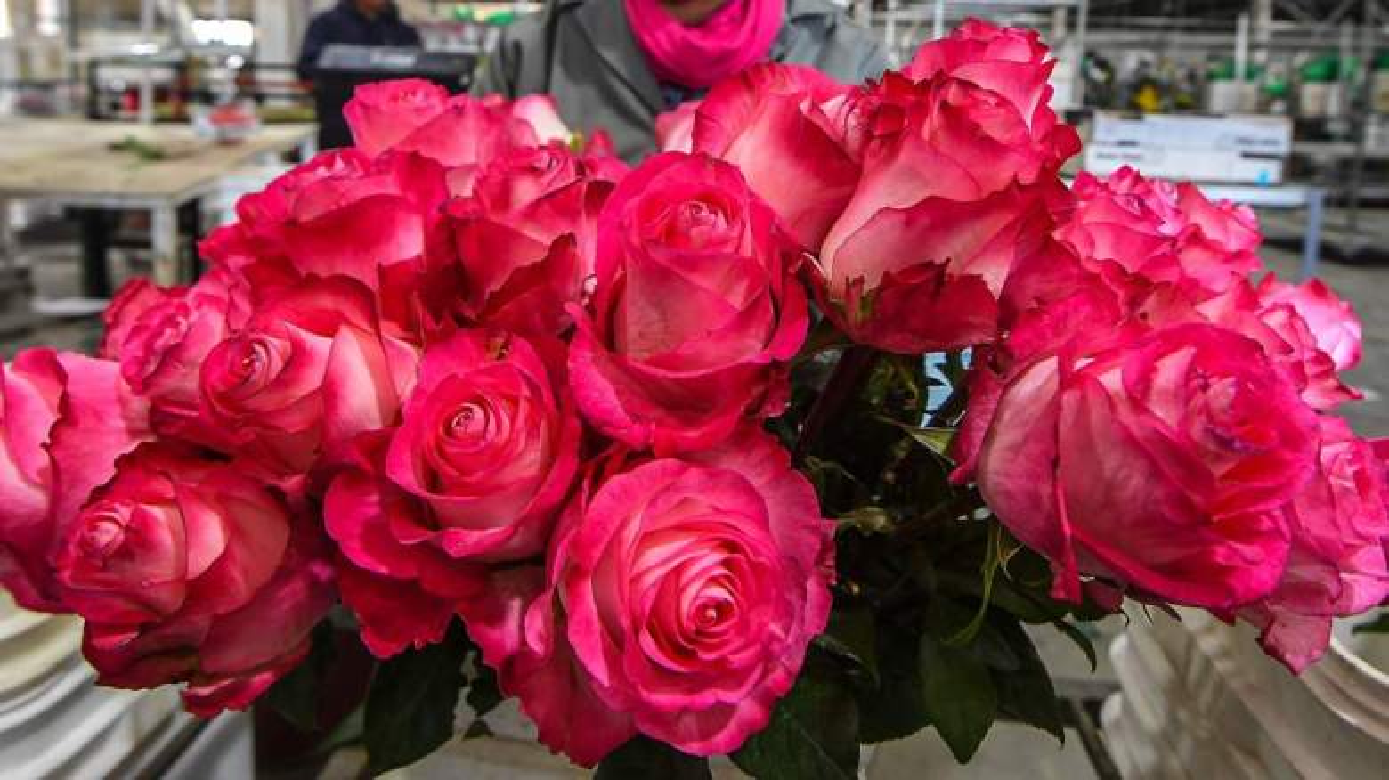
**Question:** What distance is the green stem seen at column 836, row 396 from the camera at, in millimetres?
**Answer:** 557

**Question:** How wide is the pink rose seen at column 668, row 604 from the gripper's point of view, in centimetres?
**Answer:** 8.4

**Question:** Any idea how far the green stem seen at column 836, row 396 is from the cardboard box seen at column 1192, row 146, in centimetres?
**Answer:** 281.7

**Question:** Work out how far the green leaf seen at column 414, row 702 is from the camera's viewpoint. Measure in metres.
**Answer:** 0.564

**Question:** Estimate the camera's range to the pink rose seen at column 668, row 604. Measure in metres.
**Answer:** 0.462

